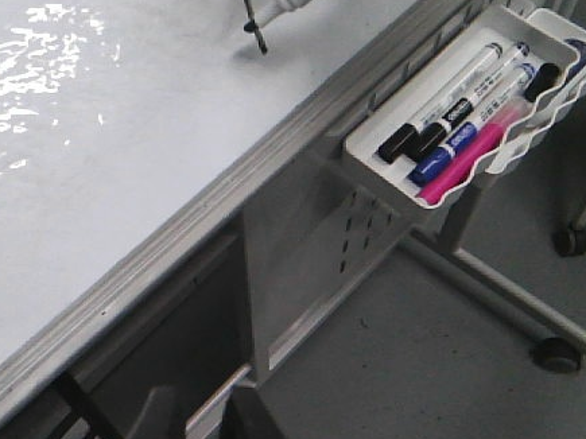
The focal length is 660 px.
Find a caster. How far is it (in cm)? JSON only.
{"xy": [558, 356], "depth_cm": 105.6}
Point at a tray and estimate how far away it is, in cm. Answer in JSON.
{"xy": [503, 11], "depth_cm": 54.1}
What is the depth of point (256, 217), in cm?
44.3
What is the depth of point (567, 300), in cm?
111.8
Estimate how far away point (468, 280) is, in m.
1.17
